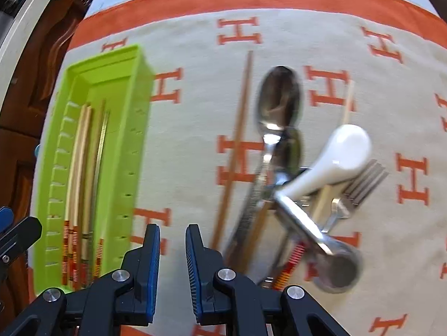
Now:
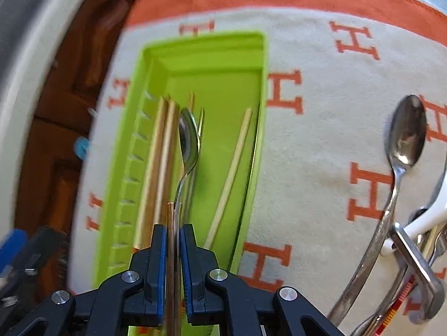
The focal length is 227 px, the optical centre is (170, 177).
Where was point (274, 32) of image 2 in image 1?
[168, 39]
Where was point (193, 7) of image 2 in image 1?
[116, 26]
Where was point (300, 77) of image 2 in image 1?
[181, 73]
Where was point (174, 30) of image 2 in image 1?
[98, 48]
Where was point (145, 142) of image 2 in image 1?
[71, 138]
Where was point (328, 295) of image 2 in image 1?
hidden
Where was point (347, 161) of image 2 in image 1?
[215, 135]
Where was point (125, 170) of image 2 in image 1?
[54, 160]
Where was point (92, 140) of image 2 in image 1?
[40, 142]
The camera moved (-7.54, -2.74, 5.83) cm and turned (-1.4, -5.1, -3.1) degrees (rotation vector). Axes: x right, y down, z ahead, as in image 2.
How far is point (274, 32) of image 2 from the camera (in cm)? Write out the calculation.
Same point in image 1: (168, 39)
Lens distortion: too large to triangulate
Depth ≈ 17.3 cm
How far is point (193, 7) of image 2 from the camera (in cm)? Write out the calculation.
Same point in image 1: (116, 26)
Lens distortion: too large to triangulate
Depth ≈ 22.5 cm
